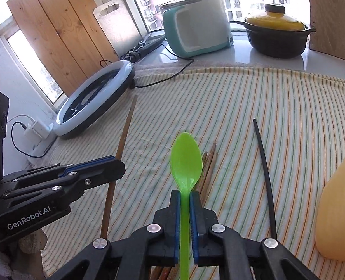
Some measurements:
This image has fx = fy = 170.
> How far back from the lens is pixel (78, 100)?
0.457 m
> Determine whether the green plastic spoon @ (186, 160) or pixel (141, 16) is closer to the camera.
The green plastic spoon @ (186, 160)
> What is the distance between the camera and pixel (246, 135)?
0.210 m
